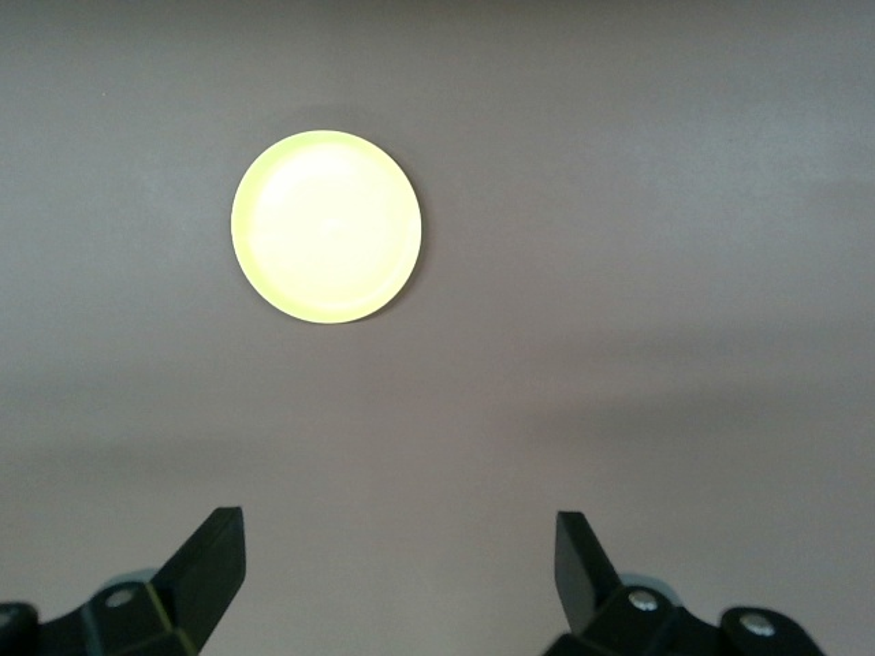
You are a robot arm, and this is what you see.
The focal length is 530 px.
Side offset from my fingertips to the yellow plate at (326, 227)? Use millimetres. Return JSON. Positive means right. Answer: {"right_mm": -101}
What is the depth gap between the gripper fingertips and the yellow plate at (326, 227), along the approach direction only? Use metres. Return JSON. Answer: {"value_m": 0.385}
